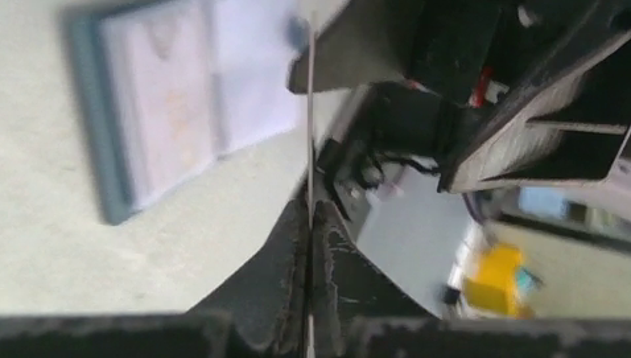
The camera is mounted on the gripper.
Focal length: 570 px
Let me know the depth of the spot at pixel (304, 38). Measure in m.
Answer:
0.391 m
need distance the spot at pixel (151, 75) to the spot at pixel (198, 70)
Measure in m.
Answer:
0.035 m
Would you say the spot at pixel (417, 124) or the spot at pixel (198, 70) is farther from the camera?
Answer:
The spot at pixel (417, 124)
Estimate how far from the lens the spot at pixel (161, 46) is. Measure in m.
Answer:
0.273 m
